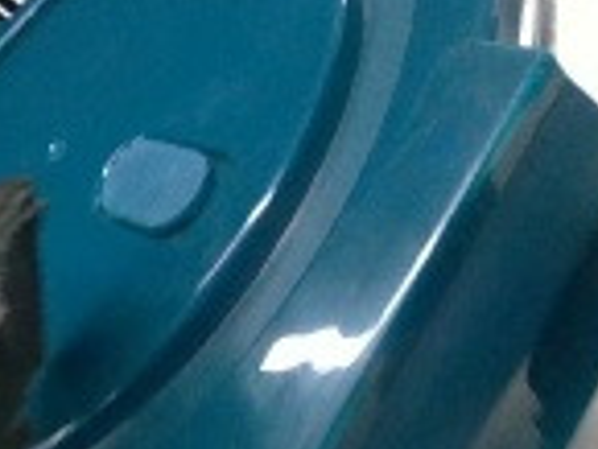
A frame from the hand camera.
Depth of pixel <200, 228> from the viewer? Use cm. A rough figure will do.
14 centimetres
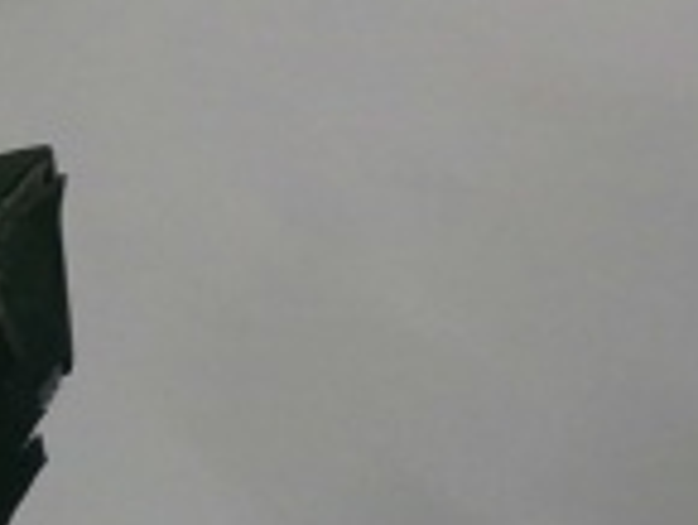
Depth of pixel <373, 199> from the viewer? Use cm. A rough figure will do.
22 centimetres
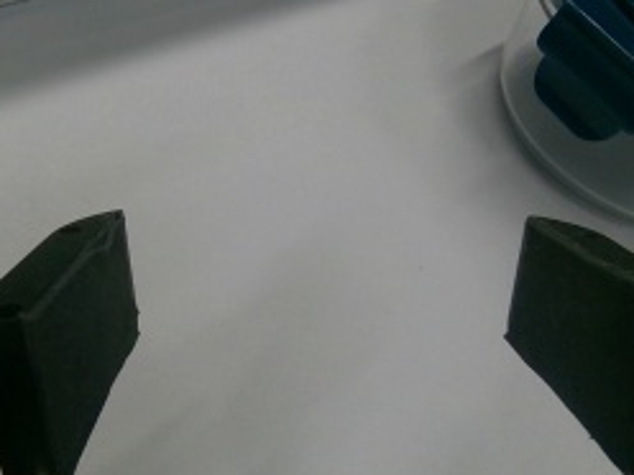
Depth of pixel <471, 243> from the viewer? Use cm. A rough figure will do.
22 centimetres
